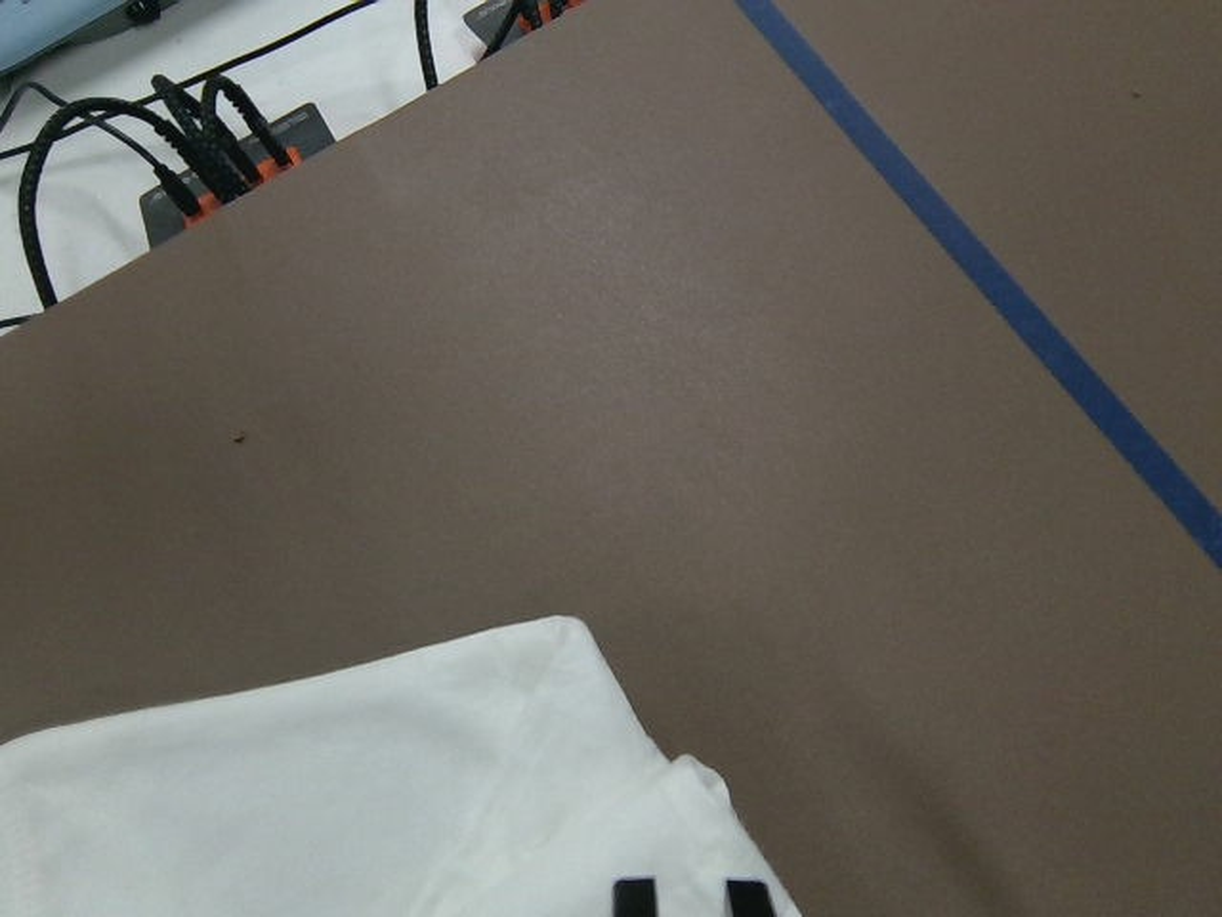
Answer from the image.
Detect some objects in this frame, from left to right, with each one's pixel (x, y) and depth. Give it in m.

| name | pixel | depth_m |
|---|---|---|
| black braided cable | [29, 182] | 0.310 |
| black braided cable | [218, 85] | 0.342 |
| white cloth | [503, 772] | 0.228 |

